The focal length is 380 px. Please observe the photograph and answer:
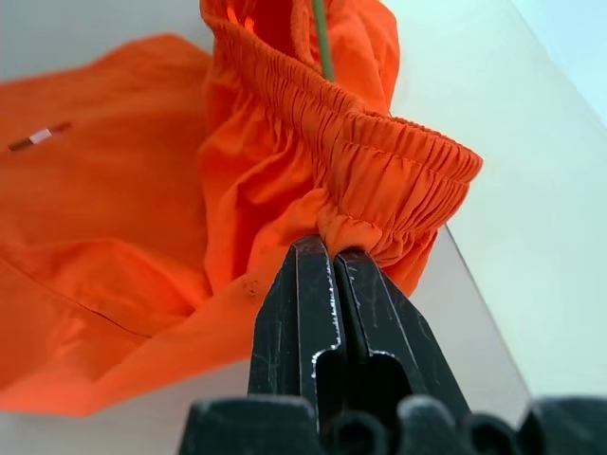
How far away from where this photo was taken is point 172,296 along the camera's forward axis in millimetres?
186

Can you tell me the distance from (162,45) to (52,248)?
0.586 ft

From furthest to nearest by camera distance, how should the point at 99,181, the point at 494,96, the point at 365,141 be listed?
the point at 494,96
the point at 99,181
the point at 365,141

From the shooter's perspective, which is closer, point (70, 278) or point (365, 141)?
point (365, 141)

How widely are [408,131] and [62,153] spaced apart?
202mm

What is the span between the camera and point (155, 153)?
0.726 feet

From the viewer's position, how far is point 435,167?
0.088 meters

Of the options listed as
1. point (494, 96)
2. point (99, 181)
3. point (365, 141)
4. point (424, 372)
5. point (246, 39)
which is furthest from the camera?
point (494, 96)

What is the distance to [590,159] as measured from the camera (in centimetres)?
41.0

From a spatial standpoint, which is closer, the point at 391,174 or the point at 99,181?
the point at 391,174

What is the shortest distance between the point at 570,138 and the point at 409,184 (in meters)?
0.439

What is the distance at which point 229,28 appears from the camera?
0.142 m

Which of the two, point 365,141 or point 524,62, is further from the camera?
point 524,62

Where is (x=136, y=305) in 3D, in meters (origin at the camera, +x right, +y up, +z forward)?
(-0.078, -0.038, 0.180)

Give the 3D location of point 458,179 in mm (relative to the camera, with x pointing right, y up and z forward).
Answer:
(40, 12, 92)

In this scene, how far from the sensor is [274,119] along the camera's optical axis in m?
0.140

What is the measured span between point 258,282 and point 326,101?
58 millimetres

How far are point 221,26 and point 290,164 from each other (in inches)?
2.52

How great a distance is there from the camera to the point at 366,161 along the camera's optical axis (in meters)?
0.085

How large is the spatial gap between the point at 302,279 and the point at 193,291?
0.128 m

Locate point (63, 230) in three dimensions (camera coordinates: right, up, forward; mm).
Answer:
(-116, -2, 184)

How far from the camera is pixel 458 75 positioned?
15.72 inches

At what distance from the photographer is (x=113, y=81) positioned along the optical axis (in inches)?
9.96
